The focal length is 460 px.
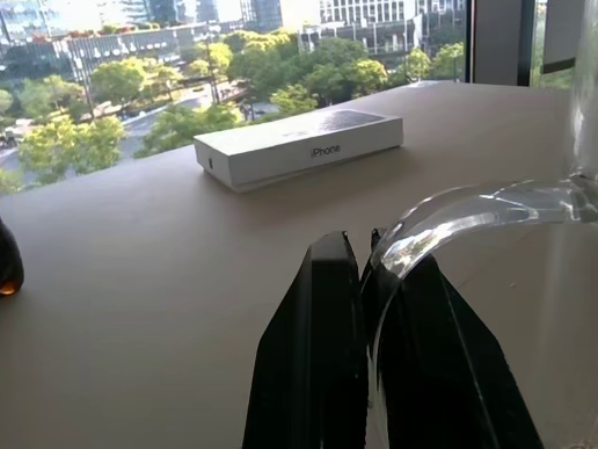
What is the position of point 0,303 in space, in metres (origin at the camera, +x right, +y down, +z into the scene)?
(-0.161, 0.042, 0.253)

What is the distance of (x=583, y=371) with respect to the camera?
149 mm

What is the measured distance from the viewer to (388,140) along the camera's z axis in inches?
16.41

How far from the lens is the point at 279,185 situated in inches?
14.32

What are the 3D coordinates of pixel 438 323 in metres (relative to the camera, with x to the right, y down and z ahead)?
(0.021, 0.014, 0.067)

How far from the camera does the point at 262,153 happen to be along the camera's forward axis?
36.9 centimetres

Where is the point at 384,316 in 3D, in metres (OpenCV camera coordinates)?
(0.014, 0.015, 0.075)

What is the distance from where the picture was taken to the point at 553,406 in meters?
0.142

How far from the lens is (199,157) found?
0.427 m

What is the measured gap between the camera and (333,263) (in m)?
0.076

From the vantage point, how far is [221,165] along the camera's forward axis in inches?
14.83

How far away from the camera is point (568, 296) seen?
0.588 feet
